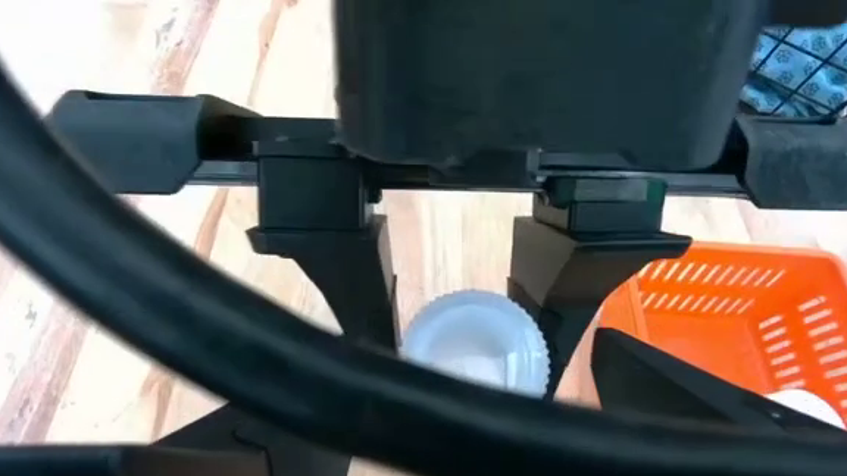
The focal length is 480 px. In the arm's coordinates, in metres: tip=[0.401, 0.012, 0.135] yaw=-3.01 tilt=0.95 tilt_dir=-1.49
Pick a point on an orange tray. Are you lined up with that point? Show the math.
Orange tray: pixel (750, 309)
Where the gripper would land if lowered vertically: (477, 348)
Gap right in the image: about 0.174 m
Gap up in the image: about 0.080 m
Image right, in the arm's axes = (cos(yaw), sin(yaw)) = (cos(-3.01), sin(-3.01)) = (-0.991, -0.131)
Image up, in the arm's axes = (-sin(yaw), cos(yaw)) = (0.131, -0.991)
Move = gap right * image right + gap up * image up = 0.174 * (-0.991, -0.131) + 0.080 * (0.131, -0.991) = (-0.162, -0.102) m
New position = tip + move = (0.401, 0.012) + (-0.162, -0.102) = (0.239, -0.090) m
Length of the move = sqrt((-0.162)^2 + (-0.102)^2) = 0.191 m
Lined up (within 0.02 m)? 0.191 >= 0.02, so no
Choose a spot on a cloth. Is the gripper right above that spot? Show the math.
Cloth: pixel (790, 65)
Where the gripper would land if lowered vertically: (477, 348)
Gap right in the image: about 0.240 m
Gap up in the image: about 0.249 m
Image right, in the arm's axes = (cos(yaw), sin(yaw)) = (cos(-3.01), sin(-3.01)) = (-0.991, -0.131)
Image up, in the arm's axes = (-sin(yaw), cos(yaw)) = (0.131, -0.991)
Move = gap right * image right + gap up * image up = 0.240 * (-0.991, -0.131) + 0.249 * (0.131, -0.991) = (-0.205, -0.278) m
New position = tip + move = (0.401, 0.012) + (-0.205, -0.278) = (0.196, -0.266) m
Length of the move = sqrt((-0.205)^2 + (-0.278)^2) = 0.345 m
Lined up (within 0.02 m)? 0.345 >= 0.02, so no
